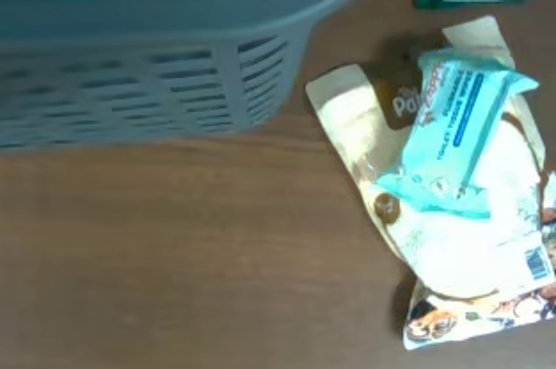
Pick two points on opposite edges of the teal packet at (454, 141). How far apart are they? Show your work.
Real span ≈ 10.5 cm
Edges: (430, 210), (483, 59)
Span in the image = √((483 − 430)² + (210 − 59)²) = 160 px
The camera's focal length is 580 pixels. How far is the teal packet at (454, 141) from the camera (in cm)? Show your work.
Depth = focal length × real span ÷ span in the image = 580 × 10.5 ÷ 160 = 38.1 cm
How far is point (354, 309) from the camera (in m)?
0.43
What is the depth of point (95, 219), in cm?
44.2
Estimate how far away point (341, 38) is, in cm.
44.4
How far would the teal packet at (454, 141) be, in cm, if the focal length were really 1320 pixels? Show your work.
Depth = focal length × real span ÷ span in the image = 1320 × 10.5 ÷ 160 = 86.6 cm
